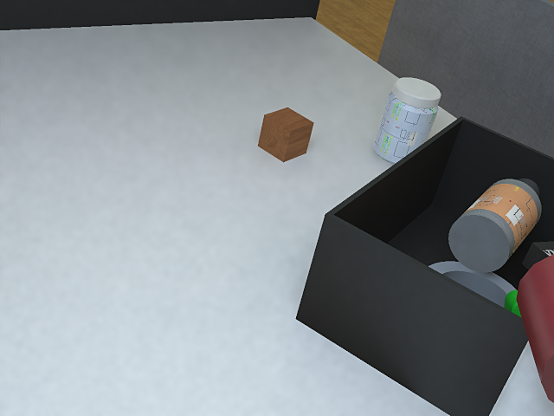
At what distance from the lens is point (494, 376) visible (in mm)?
597

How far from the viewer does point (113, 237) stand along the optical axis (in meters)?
0.75

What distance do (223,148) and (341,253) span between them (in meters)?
0.34

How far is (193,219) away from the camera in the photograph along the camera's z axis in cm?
79.7

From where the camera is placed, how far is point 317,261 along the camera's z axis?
0.66 meters

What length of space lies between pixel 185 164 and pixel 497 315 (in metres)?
0.44

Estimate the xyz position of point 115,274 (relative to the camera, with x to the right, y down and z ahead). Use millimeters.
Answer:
(-150, 62, 702)

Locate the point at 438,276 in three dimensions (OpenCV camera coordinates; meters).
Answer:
(0.127, 0.054, 0.593)

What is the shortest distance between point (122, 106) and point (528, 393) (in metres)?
0.67

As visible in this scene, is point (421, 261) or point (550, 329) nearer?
point (550, 329)

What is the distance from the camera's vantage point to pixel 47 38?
109.5 centimetres

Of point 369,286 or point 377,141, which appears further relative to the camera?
point 377,141

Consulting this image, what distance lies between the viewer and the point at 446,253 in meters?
0.83

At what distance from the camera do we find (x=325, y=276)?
660mm

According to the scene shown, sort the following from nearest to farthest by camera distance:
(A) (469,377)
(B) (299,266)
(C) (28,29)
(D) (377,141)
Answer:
1. (A) (469,377)
2. (B) (299,266)
3. (D) (377,141)
4. (C) (28,29)

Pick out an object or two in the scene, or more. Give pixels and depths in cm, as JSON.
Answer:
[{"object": "block", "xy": [285, 134], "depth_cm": 91.7}, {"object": "bottle", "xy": [495, 224], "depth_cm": 69.8}]

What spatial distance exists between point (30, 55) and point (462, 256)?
0.66 metres

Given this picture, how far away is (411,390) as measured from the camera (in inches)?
25.65
